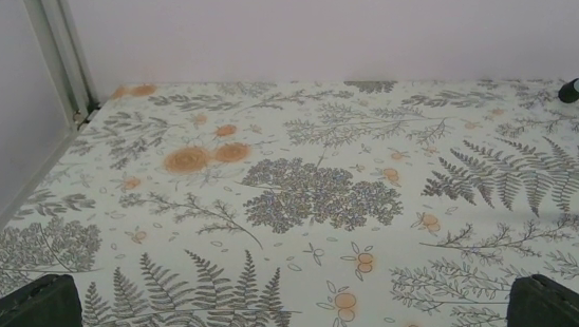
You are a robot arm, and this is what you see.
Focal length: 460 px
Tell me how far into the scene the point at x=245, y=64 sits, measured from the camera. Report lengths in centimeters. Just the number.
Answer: 51.7
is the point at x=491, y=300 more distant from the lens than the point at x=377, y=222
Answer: no
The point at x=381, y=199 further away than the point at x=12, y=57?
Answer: no
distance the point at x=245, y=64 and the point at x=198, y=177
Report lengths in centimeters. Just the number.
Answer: 18.0
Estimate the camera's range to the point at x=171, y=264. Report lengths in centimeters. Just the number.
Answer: 31.4
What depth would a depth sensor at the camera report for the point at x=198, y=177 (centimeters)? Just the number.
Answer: 38.9
